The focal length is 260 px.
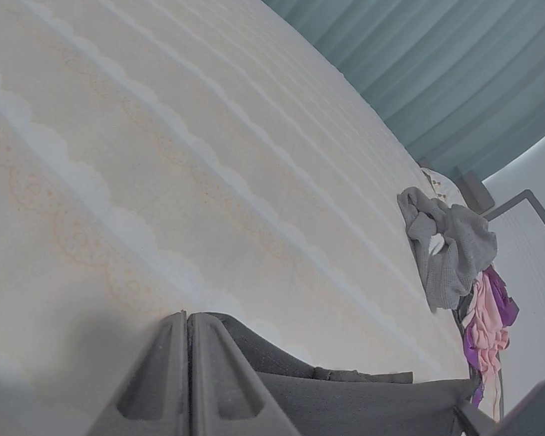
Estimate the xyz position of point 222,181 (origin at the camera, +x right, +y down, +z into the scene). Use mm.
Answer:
(-30, -22, 158)

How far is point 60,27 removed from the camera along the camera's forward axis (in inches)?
4.32

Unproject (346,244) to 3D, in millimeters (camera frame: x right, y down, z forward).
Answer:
(67, 24, 241)

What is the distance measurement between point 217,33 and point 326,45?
120.3cm

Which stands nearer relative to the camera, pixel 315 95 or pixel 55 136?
pixel 55 136

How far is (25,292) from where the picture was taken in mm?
60

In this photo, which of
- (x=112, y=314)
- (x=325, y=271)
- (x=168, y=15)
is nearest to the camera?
(x=112, y=314)

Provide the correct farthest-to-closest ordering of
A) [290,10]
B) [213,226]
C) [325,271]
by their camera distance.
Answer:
[290,10], [325,271], [213,226]

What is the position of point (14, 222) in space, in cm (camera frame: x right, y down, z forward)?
(-9.2, 0.4, 6.4)

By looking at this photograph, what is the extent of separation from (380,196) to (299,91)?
202 mm

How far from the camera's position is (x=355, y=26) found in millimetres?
1142

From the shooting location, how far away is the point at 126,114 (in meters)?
0.123

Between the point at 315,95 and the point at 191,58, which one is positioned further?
the point at 315,95

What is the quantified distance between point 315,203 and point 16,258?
21.3 cm

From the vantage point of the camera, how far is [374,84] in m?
1.312

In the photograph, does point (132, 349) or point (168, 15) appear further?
point (168, 15)

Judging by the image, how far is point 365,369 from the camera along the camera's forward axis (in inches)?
7.24

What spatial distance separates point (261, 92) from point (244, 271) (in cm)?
21.3

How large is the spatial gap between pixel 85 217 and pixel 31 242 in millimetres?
25

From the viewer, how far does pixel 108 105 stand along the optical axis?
0.117 metres

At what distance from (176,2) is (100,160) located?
0.310 m

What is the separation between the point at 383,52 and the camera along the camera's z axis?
1.196 m

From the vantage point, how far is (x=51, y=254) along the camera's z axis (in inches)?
2.82
